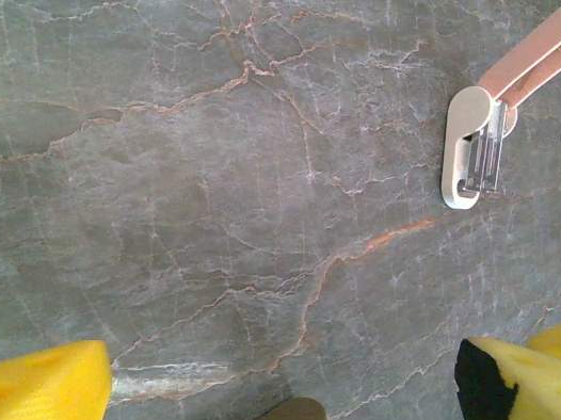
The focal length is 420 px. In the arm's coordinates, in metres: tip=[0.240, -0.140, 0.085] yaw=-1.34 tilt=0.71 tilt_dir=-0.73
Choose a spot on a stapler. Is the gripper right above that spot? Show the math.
Stapler: pixel (462, 151)
Going straight down, the gripper lands at: (166, 290)
Gap right in the image ≈ 0.164 m
Gap up in the image ≈ 0.053 m
Image right, in the arm's axes = (cos(yaw), sin(yaw)) = (cos(-1.34), sin(-1.34)) = (0.229, -0.973)
Image up, in the arm's axes = (-sin(yaw), cos(yaw)) = (0.973, 0.229)
Move = gap right × image right + gap up × image up = 0.164 × (0.229, -0.973) + 0.053 × (0.973, 0.229) = (0.089, -0.147) m
New position = tip + move = (0.240, -0.140) + (0.089, -0.147) = (0.329, -0.287) m
Distance to move = √(0.089² + (-0.147)²) = 0.172 m
Lined up (within 0.02 m)? 0.172 ≥ 0.02, so no
